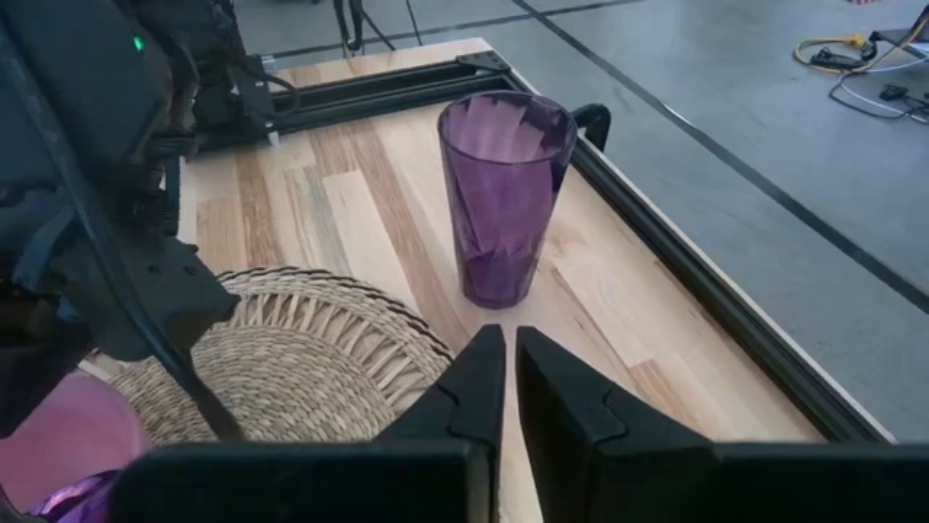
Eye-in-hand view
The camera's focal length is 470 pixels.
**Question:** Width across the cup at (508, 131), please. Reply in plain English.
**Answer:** Maybe 2.8 inches.

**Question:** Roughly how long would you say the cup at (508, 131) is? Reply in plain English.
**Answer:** 5.9 inches.

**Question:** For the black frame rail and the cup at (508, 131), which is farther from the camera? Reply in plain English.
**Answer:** The black frame rail is the farther one.

